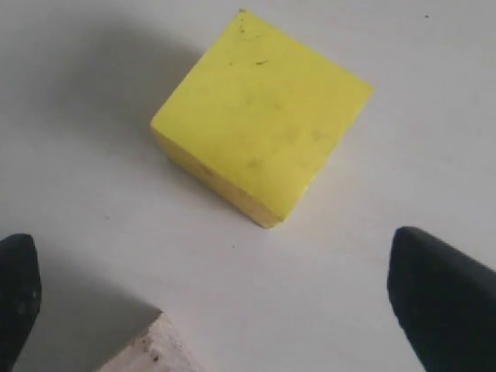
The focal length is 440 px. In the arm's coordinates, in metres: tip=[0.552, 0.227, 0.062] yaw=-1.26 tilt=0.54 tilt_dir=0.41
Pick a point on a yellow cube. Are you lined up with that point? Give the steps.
Yellow cube: at (260, 112)
Going straight down, the gripper lands at: (218, 246)
Offset right in the image: about 0.015 m
Offset up in the image: about 0.050 m
Image right, in the arm's axes = (cos(yaw), sin(yaw)) = (cos(-1.26), sin(-1.26)) = (0.306, -0.952)
Image up, in the arm's axes = (-sin(yaw), cos(yaw)) = (0.952, 0.306)
Move = offset right * image right + offset up * image up = 0.015 * (0.306, -0.952) + 0.050 * (0.952, 0.306) = (0.052, 0.001) m
Target = tip + move = (0.552, 0.227) + (0.052, 0.001) = (0.604, 0.228) m
Distance to move = sqrt(0.052^2 + 0.001^2) = 0.052 m
Lined up (within 0.02 m)? 0.052 >= 0.02, so no
